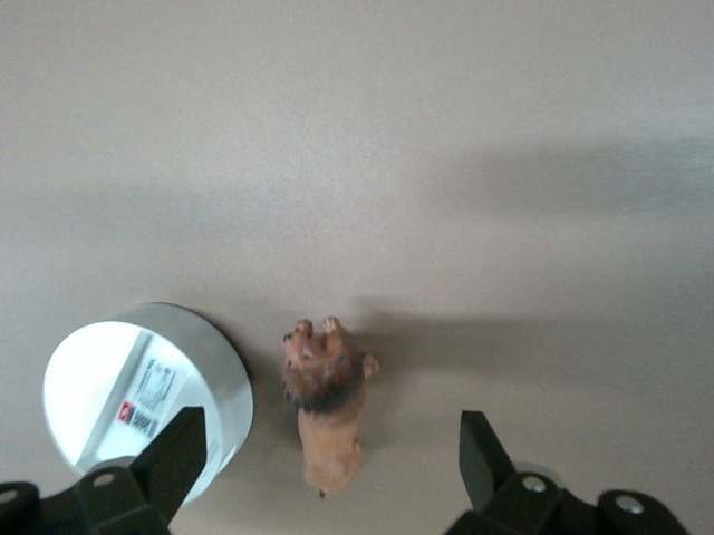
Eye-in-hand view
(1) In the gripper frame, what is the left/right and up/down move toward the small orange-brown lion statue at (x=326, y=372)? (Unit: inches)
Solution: 0.1 inches left / 0.8 inches up
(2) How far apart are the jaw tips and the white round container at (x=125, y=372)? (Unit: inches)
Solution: 5.8 inches
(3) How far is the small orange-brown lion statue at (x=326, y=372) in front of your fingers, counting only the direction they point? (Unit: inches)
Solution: 0.6 inches
